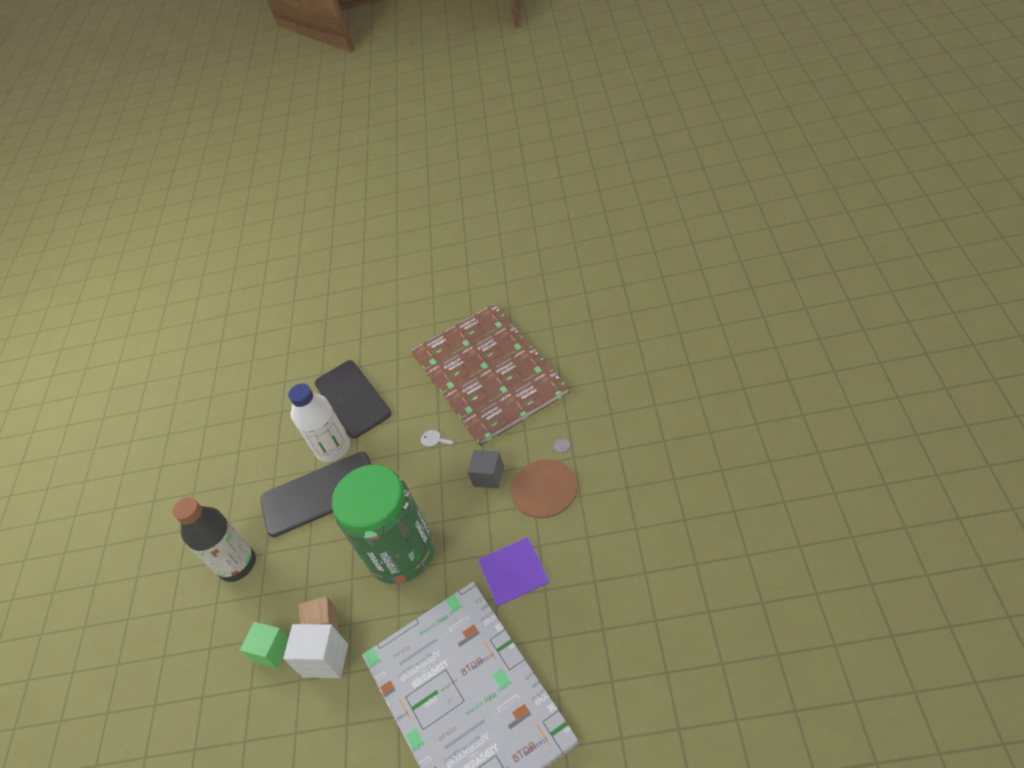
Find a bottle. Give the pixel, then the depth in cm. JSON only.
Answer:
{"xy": [214, 540], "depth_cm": 102.2}

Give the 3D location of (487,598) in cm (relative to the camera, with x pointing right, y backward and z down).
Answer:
(-2.9, -100.7, 25.5)

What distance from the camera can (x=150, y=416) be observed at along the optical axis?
4.296 feet

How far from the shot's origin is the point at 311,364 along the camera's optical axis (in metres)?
1.314

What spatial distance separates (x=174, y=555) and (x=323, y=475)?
0.222 metres

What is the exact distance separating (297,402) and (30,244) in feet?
3.091

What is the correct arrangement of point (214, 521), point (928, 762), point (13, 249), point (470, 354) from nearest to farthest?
point (928, 762), point (214, 521), point (470, 354), point (13, 249)

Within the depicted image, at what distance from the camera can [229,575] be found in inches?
42.37

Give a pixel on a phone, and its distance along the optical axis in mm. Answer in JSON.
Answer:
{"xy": [353, 399], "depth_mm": 1239}

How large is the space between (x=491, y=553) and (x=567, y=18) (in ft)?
4.240

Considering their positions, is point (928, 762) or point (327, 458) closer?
point (928, 762)

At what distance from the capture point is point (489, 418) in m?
1.165

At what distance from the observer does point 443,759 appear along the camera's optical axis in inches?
34.90

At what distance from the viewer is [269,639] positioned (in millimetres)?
987

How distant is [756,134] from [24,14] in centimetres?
218.5

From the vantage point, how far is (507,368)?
1.217 meters

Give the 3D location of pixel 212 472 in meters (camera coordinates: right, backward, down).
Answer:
(-0.430, -1.213, 0.127)

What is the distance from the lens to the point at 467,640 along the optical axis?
0.965 meters

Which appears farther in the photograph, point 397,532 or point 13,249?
point 13,249
